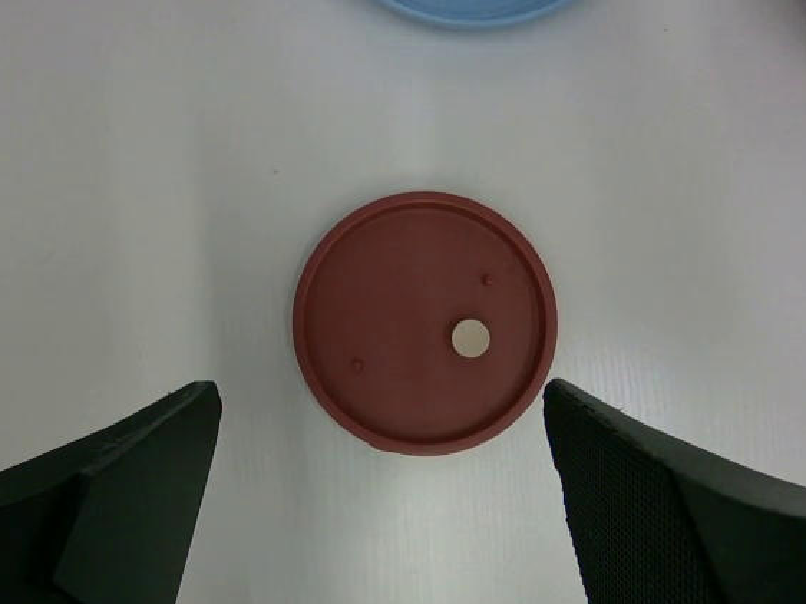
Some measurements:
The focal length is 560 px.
### Give the lateral move that would center the gripper on the dark-red disc lid seen at [425, 313]. Give it in centimetres.
2.7cm right

### Test item: indicate whether the blue plate seen at [453, 2] is located left or right of the gripper.
right

### In gripper-forward terms, how far away is the dark-red disc lid seen at [425, 313] from the tips, in centimetres?
12.6cm

